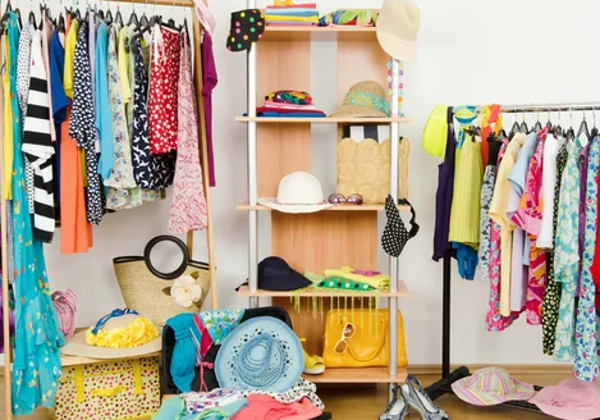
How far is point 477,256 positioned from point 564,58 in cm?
123

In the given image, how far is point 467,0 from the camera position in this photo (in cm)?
366

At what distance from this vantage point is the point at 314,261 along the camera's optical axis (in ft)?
11.7

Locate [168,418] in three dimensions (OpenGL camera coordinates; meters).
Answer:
(-0.51, -0.80, -2.72)

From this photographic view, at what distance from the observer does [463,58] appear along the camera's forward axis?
3687mm

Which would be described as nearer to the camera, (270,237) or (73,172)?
(73,172)

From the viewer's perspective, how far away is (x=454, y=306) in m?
3.78

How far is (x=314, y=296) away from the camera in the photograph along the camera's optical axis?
3.26 meters

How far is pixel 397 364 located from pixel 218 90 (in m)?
1.68

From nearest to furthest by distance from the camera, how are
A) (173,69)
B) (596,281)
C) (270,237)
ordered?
1. (596,281)
2. (173,69)
3. (270,237)

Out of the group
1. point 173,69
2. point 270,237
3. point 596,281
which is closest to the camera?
point 596,281

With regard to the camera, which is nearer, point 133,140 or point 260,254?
point 133,140

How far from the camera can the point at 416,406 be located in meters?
3.06

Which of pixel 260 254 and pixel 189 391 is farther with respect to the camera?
pixel 260 254

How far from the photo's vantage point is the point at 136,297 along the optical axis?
11.1 ft

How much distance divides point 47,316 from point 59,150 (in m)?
0.72

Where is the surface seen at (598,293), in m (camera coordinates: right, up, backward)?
(1.17, -0.33, -2.72)

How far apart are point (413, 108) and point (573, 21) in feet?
3.11

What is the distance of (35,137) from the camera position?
2.86 meters

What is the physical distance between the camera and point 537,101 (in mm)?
3684

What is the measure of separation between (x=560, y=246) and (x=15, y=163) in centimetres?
217

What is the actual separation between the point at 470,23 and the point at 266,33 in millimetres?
1126

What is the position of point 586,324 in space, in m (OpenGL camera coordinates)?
(1.11, -0.44, -2.68)
